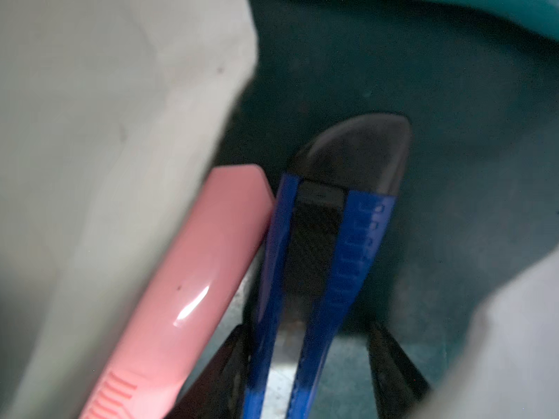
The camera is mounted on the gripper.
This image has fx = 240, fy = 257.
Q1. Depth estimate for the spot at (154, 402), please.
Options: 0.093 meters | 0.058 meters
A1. 0.093 meters

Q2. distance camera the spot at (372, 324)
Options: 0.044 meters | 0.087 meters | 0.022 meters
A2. 0.087 meters

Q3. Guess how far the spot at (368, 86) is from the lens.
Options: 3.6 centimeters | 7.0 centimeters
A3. 7.0 centimeters

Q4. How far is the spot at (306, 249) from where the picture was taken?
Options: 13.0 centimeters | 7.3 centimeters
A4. 7.3 centimeters

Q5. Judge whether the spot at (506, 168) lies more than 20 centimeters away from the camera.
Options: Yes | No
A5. No

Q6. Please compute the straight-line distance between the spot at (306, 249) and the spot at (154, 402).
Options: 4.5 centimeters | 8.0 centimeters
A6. 8.0 centimeters

